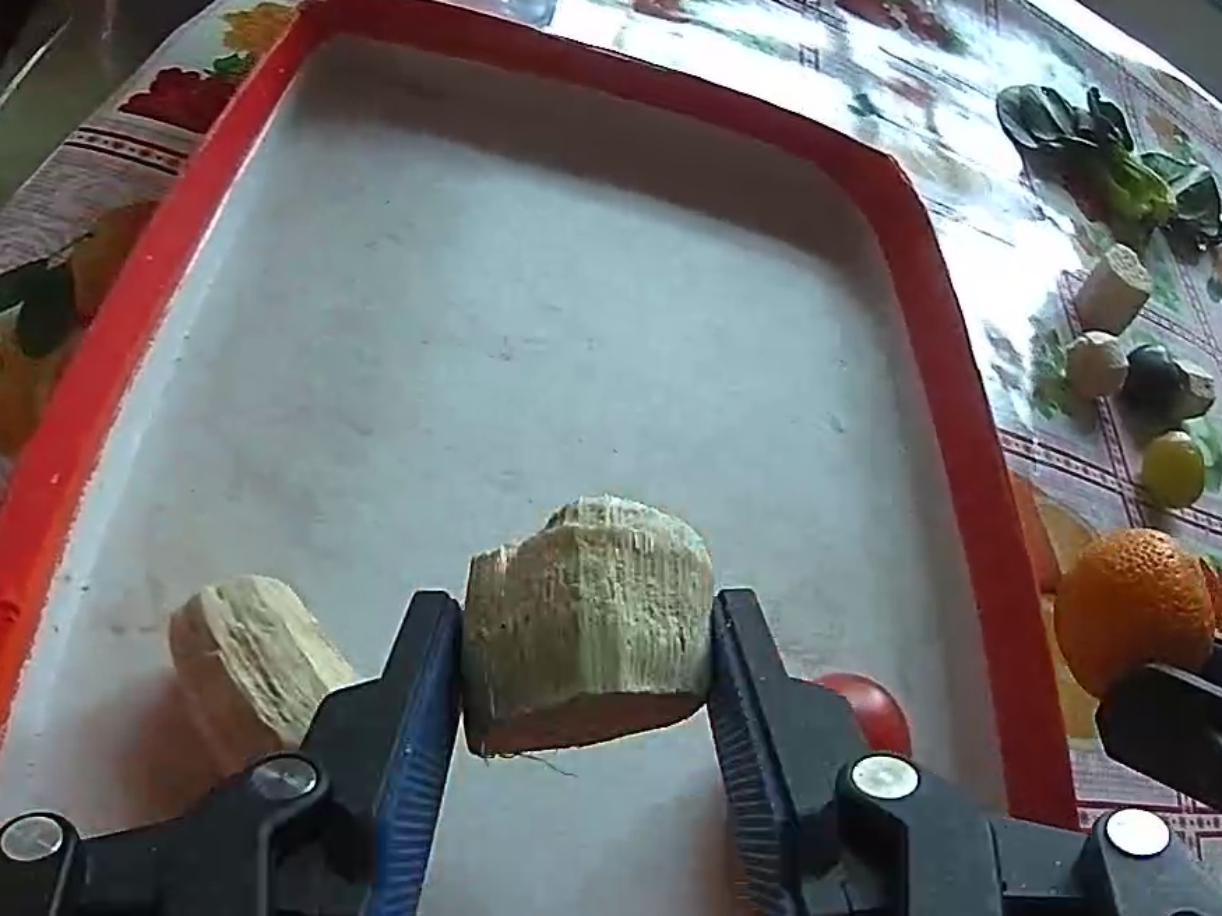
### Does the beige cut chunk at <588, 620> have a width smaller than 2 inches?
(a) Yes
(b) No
(a) Yes

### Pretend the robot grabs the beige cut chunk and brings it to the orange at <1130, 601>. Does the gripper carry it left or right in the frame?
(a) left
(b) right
(b) right

